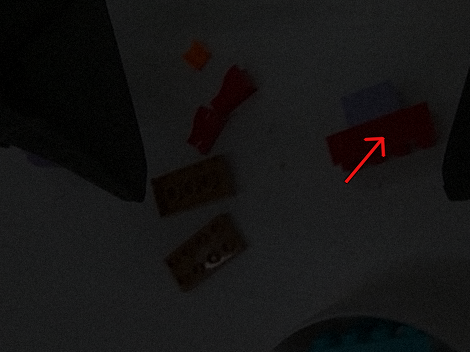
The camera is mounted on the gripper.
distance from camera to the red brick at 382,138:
297 millimeters.
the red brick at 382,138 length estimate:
64 millimeters.
